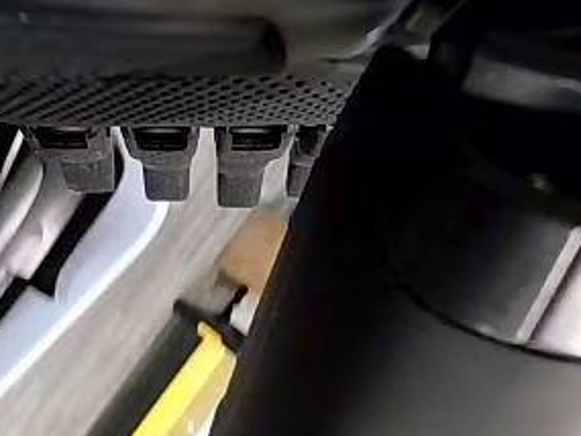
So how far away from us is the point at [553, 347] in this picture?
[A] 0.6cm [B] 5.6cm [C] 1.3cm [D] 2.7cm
[B] 5.6cm
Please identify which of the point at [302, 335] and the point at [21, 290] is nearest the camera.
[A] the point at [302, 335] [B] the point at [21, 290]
[A] the point at [302, 335]
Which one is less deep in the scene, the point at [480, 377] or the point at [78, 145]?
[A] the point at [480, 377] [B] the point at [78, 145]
[A] the point at [480, 377]
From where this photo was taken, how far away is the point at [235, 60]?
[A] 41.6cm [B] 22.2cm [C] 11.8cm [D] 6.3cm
[D] 6.3cm
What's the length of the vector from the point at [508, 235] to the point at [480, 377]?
1.4cm
